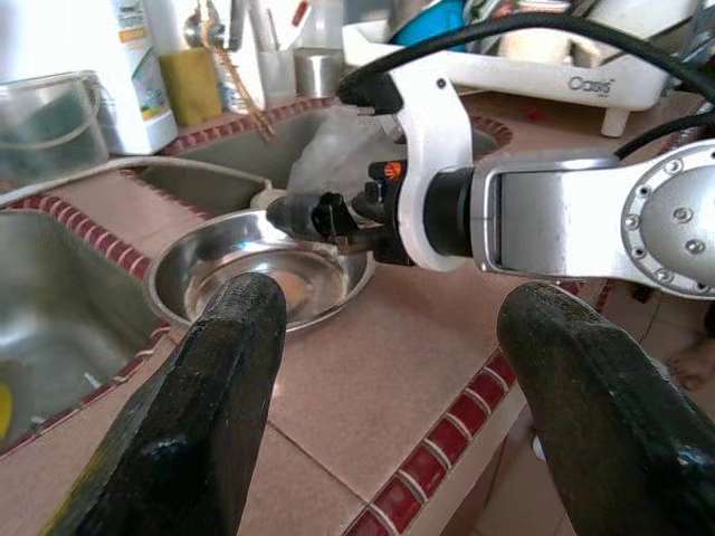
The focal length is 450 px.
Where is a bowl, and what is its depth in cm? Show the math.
Pixel: (318, 279)
Opposite edges: (152, 264), (371, 276)
Size in the image = √((371 − 152)² + (276 − 264)²) = 219 px
Physical size ≈ 14.1 cm
Distance from the camera = focal length × physical size / size in the image = 450 × 14.1 / 219 = 29.0 cm
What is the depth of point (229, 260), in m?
0.33
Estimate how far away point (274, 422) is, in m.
0.22
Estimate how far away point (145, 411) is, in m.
0.06
